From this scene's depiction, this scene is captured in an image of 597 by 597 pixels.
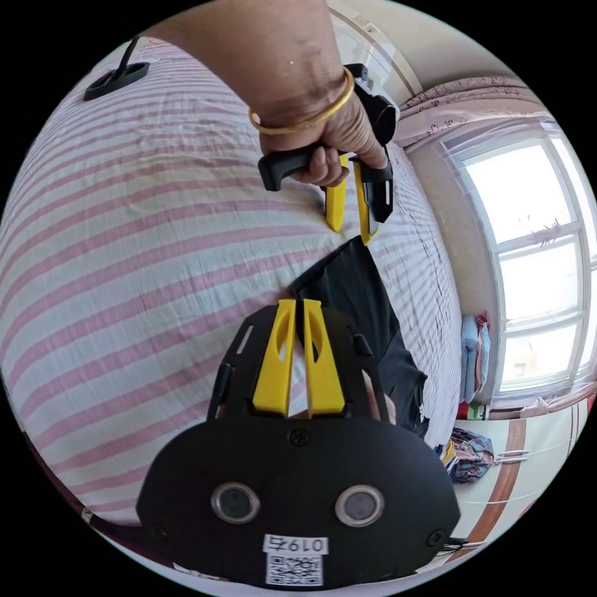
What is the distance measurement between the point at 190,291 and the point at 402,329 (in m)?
0.405

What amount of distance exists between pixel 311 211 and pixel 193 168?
0.163 metres

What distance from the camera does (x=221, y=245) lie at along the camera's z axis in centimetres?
15.3

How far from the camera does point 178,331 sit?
0.408ft

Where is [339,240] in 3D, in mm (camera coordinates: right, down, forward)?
(61, -95, 253)

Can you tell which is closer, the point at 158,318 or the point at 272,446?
the point at 272,446

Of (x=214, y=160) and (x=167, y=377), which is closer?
(x=167, y=377)

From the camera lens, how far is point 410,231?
1.602 ft

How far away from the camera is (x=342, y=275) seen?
0.794ft

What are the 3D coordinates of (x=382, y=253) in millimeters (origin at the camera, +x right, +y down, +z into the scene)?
(172, -103, 332)

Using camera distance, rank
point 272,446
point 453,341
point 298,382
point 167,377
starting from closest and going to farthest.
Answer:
point 272,446 → point 167,377 → point 298,382 → point 453,341

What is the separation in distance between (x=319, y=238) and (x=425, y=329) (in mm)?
435

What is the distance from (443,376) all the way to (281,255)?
788mm

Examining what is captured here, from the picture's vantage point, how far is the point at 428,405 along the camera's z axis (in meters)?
0.409

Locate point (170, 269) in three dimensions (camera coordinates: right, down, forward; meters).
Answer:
(-0.111, -0.029, 0.124)

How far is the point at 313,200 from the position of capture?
0.232 meters

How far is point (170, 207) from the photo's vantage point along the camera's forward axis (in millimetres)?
125

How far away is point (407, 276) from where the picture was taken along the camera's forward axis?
1.298 ft

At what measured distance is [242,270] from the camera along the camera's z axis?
16.3 centimetres

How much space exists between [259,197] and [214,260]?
0.097 m

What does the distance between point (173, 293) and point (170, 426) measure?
118mm

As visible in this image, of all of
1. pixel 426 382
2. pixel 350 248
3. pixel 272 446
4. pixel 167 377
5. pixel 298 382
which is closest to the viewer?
pixel 272 446
